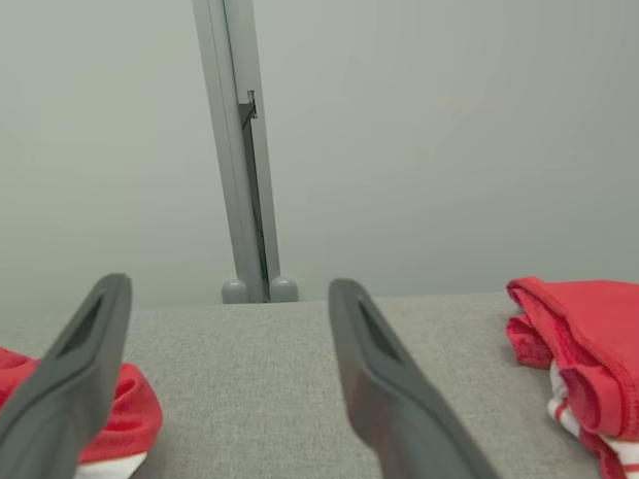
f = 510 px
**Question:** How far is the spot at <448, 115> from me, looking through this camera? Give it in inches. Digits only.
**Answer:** 24.6

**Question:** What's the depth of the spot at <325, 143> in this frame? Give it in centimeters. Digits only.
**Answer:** 63.7

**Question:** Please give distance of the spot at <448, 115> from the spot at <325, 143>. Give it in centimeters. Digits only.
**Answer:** 14.5

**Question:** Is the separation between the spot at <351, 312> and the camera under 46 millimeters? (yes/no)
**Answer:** No

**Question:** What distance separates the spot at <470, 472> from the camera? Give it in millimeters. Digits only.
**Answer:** 68

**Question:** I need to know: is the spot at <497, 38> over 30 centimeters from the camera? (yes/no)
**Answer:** Yes

